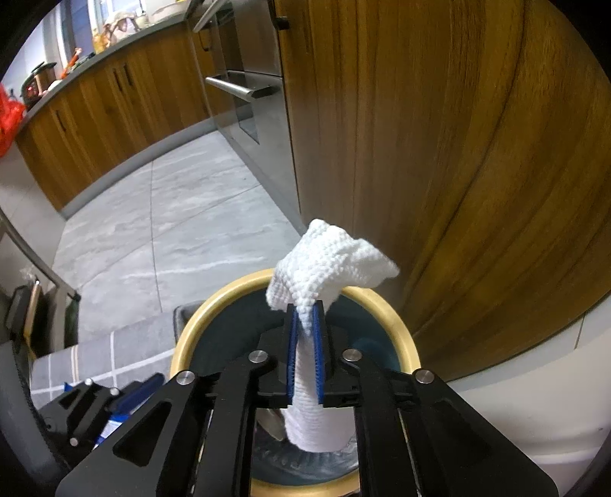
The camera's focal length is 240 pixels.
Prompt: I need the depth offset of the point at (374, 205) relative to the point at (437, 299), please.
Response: Approximately 0.037 meters

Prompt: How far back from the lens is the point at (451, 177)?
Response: Approximately 0.148 meters

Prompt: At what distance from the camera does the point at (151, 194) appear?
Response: Approximately 0.891 meters

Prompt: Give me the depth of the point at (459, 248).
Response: Approximately 0.172 meters

